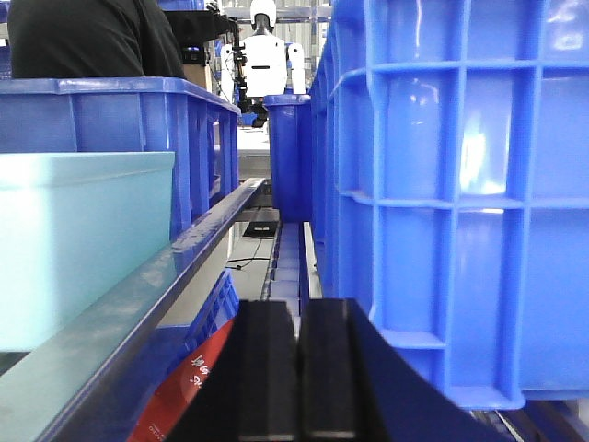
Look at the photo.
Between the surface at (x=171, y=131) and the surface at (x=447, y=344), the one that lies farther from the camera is the surface at (x=171, y=131).
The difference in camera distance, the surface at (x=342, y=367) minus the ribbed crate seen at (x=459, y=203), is -10.1cm.
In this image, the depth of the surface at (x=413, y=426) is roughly 6.5cm.
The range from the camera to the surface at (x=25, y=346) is 25.6cm.
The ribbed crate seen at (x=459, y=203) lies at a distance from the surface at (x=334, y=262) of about 10.6cm.
